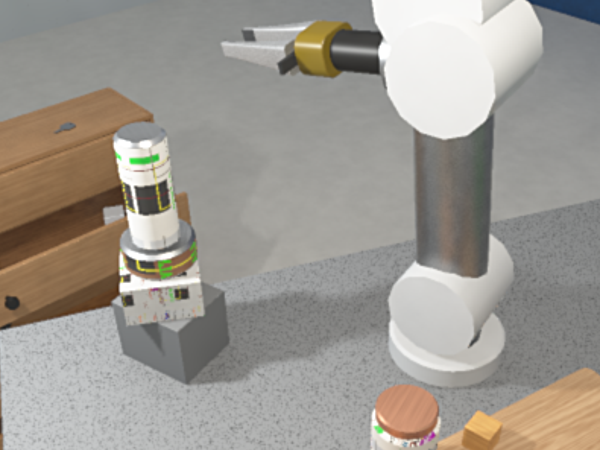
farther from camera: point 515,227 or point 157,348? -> Point 515,227.
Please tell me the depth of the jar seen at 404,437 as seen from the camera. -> About 74.3 centimeters.
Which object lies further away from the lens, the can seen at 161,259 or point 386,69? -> The can seen at 161,259.
